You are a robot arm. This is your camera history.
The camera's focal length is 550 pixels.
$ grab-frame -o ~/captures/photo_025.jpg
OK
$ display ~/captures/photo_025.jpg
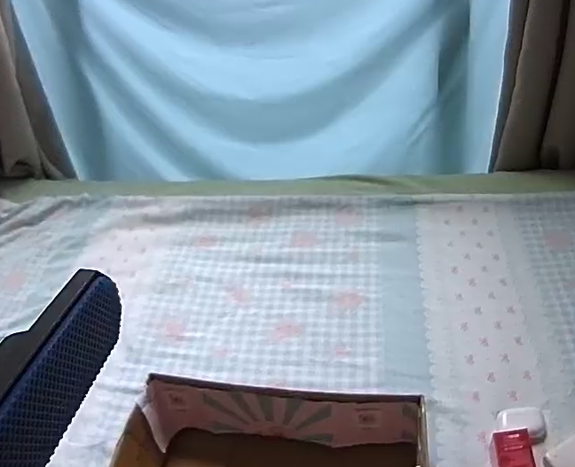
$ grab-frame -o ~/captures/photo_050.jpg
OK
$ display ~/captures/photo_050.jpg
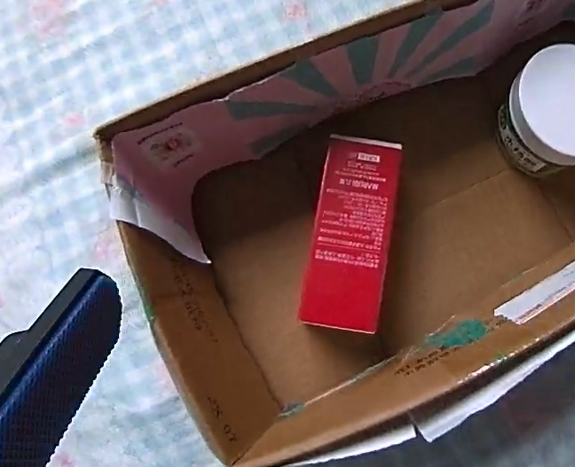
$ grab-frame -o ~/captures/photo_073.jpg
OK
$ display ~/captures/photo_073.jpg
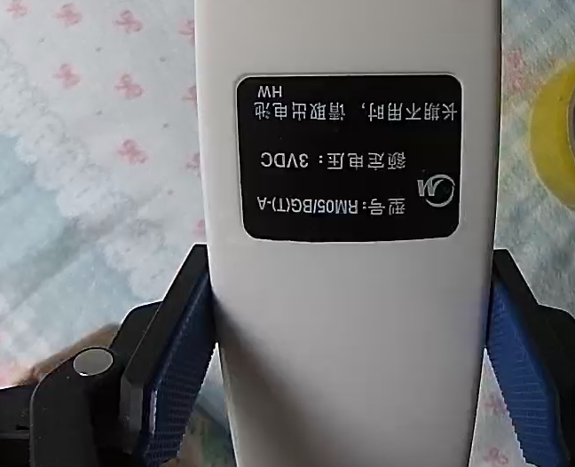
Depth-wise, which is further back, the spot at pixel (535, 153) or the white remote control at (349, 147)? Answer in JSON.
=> {"estimate": "spot at pixel (535, 153)"}
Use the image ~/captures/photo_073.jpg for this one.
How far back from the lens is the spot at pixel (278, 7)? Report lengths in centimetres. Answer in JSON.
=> {"estimate_cm": 8.9}
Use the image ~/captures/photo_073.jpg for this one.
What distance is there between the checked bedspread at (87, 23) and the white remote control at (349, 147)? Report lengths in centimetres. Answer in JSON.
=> {"estimate_cm": 27.6}
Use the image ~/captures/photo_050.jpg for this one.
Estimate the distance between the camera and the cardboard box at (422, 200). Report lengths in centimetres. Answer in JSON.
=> {"estimate_cm": 32.6}
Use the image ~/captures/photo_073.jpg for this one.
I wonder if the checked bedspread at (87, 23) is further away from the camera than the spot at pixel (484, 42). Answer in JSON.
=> {"estimate": true}
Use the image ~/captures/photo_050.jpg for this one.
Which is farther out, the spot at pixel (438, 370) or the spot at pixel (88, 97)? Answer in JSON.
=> {"estimate": "spot at pixel (88, 97)"}
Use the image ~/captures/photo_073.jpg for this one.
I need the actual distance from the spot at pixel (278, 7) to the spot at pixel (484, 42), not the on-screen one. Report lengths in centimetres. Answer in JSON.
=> {"estimate_cm": 3.7}
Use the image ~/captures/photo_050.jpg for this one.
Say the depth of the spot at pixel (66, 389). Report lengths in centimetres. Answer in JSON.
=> {"estimate_cm": 10.1}
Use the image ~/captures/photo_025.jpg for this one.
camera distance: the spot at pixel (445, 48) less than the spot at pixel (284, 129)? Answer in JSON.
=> {"estimate": true}
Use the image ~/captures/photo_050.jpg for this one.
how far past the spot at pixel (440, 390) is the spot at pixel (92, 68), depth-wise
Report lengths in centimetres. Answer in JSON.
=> {"estimate_cm": 13.8}
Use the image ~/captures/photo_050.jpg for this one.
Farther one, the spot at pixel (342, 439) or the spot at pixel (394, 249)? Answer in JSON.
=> {"estimate": "spot at pixel (394, 249)"}
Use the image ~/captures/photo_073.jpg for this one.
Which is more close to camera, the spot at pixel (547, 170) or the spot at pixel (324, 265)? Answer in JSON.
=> {"estimate": "spot at pixel (324, 265)"}
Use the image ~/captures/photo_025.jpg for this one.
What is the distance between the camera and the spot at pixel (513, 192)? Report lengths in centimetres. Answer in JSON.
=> {"estimate_cm": 96.5}
